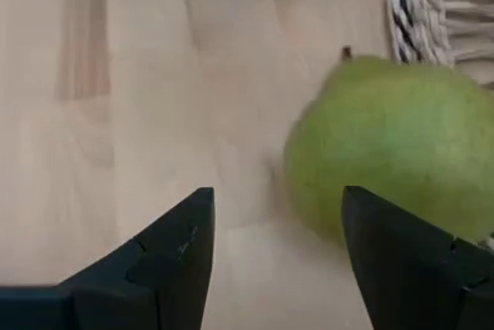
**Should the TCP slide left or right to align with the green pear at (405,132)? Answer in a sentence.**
Pretty sure it's right.

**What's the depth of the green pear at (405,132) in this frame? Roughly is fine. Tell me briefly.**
Roughly 117 mm from the viewpoint.

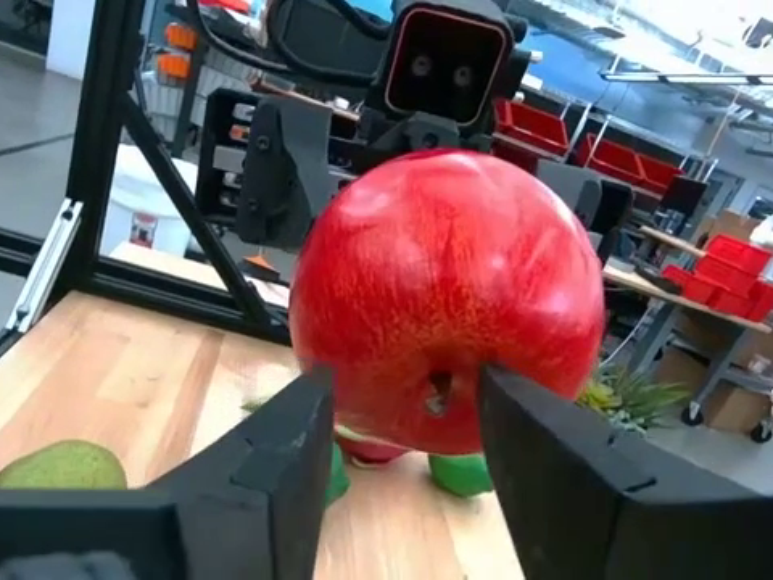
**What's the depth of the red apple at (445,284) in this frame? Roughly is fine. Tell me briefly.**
Roughly 107 mm from the viewpoint.

